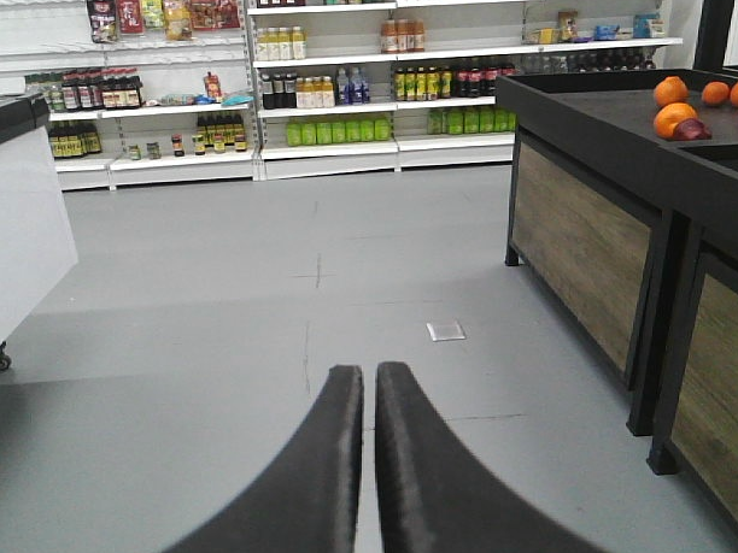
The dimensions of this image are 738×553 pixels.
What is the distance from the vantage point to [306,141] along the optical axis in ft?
13.160

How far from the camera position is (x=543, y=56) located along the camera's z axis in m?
3.991

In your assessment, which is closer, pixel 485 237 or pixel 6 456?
pixel 6 456

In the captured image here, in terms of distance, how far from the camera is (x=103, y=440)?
5.264 feet

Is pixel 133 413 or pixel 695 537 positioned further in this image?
pixel 133 413

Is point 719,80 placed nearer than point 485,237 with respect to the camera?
Yes

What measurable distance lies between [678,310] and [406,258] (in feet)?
4.835

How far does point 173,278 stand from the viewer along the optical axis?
2.532 metres

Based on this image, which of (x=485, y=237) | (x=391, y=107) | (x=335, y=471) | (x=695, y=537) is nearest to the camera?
(x=335, y=471)

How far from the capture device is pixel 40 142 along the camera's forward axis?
65.47 inches

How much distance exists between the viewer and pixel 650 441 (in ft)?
4.903

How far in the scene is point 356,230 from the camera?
116.74 inches

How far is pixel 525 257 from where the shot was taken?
7.443 ft

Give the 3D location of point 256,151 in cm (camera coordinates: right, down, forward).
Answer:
(-75.7, -84.2, 397.3)

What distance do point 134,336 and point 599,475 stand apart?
1540mm

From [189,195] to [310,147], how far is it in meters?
0.856

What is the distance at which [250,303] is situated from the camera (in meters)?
2.293

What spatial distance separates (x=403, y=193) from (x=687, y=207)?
245.6 cm

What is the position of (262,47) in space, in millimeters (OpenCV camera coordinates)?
(-659, -1416, 3650)

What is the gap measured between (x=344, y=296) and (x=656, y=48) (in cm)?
311.1

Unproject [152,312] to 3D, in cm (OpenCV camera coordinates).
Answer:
(-81.6, 13.6, 225.3)

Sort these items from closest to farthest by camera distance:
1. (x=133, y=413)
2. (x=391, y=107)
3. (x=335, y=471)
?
(x=335, y=471), (x=133, y=413), (x=391, y=107)

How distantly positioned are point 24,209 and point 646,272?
1.550 meters
